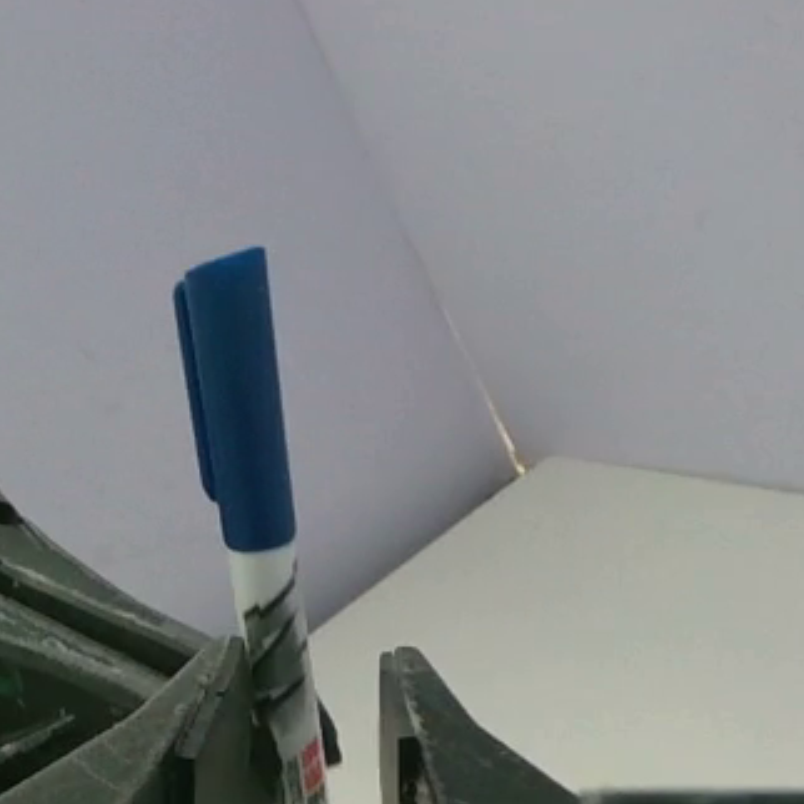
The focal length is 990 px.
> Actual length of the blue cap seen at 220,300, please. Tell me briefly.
My estimate is 0.041 metres.
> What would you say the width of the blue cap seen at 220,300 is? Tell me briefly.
Best guess: 0.013 metres.
